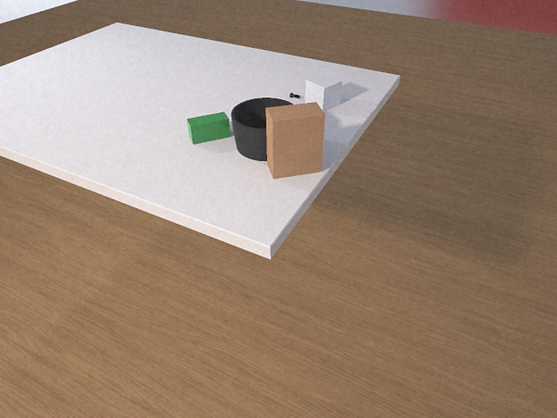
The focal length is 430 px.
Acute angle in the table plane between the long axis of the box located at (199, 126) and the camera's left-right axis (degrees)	22°
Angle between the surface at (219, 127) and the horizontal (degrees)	90°
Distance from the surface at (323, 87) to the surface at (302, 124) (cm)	28 centimeters
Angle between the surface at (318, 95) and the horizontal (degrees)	90°
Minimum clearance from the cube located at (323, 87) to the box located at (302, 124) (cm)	20 centimeters
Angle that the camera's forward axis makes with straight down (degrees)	50°
